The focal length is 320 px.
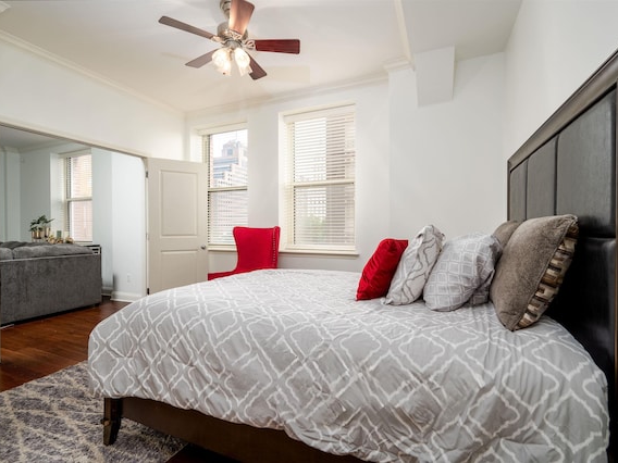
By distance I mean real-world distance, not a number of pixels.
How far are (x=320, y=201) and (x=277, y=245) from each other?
760mm

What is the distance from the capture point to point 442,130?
301cm

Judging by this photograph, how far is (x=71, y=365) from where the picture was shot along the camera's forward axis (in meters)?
2.54

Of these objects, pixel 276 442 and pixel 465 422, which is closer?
pixel 465 422

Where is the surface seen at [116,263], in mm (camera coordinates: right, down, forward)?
(-3026, 505, 4999)

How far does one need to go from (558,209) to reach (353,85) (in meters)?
2.88

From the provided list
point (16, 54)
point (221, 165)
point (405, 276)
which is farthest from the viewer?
point (221, 165)

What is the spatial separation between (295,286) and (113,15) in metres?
2.62

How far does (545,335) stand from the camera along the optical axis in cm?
98

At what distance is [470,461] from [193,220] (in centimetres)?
415

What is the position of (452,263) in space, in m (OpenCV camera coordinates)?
(0.63, 0.14, 1.39)

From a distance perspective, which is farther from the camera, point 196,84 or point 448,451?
point 196,84

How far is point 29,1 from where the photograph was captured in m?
2.40

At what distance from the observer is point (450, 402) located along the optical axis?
36.4 inches

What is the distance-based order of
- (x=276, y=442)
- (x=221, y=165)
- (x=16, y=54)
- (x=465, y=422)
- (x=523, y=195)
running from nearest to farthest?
(x=465, y=422)
(x=276, y=442)
(x=523, y=195)
(x=16, y=54)
(x=221, y=165)

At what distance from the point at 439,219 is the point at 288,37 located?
2174mm

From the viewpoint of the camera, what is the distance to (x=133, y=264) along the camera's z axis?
15.7ft

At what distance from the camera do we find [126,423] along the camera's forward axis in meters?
1.78

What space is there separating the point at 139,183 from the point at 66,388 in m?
3.21

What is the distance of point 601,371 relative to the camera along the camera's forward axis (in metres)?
0.84

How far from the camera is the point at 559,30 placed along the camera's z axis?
4.97 feet

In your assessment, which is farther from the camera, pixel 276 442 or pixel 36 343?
pixel 36 343

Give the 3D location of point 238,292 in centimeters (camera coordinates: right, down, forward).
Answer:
(-38, 33, 171)
